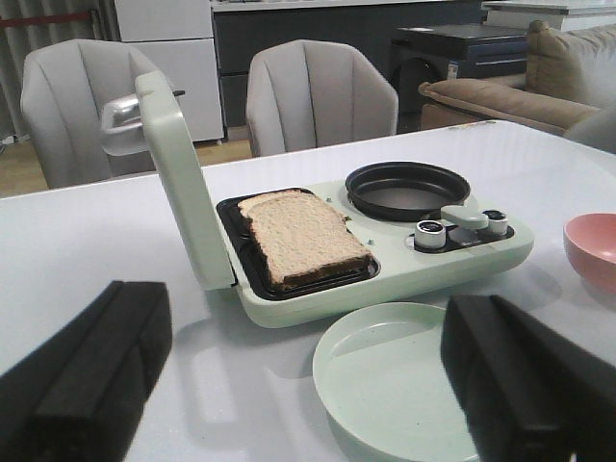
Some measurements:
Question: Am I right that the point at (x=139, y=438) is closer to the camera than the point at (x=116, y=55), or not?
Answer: Yes.

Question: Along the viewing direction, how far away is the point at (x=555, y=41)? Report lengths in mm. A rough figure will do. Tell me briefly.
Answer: Close to 1789 millimetres.

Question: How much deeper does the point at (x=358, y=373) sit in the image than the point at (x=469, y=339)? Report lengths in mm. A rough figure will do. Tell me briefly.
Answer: 339 millimetres behind.

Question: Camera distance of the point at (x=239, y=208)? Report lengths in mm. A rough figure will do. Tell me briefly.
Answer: 617 millimetres or so.

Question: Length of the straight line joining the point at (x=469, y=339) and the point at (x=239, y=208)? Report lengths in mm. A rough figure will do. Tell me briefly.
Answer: ~537 millimetres

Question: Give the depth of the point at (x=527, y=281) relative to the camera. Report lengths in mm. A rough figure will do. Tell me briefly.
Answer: Somewhere near 565 millimetres.

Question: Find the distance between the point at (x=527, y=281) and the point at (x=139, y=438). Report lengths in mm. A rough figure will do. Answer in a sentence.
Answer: They're about 448 millimetres apart.

